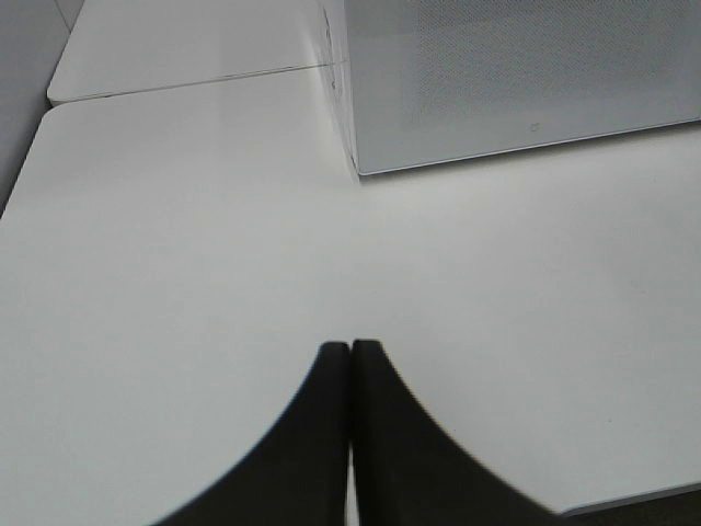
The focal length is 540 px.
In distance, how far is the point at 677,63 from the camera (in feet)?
1.65

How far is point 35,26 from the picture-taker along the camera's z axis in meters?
0.75

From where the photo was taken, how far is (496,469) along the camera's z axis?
0.36 metres

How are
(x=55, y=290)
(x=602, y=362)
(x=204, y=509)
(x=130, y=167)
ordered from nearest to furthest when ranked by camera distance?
(x=204, y=509) < (x=602, y=362) < (x=55, y=290) < (x=130, y=167)

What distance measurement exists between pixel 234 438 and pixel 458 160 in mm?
350

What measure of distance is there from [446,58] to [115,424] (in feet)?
1.28

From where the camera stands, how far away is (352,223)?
1.712 ft

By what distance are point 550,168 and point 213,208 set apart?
0.35 meters

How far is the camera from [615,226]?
0.49m

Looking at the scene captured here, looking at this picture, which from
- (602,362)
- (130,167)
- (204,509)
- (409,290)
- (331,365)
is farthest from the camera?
(130,167)

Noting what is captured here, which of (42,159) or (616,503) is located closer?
(616,503)

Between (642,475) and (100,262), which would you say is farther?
(100,262)

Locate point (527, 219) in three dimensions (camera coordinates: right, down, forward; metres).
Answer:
(0.167, -0.018, 0.505)

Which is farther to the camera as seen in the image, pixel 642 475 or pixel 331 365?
pixel 642 475

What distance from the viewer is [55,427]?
0.40 meters

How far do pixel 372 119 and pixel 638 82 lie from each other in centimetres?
25.3

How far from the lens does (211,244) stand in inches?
20.43

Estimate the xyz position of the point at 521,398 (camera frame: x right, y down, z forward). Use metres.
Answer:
(0.124, 0.114, 0.388)

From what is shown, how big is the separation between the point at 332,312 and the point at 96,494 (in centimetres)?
20.9

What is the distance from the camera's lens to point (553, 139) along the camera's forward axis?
1.807 feet

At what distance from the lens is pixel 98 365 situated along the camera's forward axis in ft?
1.44

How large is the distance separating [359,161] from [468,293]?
0.558 feet

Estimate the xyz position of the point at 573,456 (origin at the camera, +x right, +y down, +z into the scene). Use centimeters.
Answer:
(14.8, 14.3, 35.9)
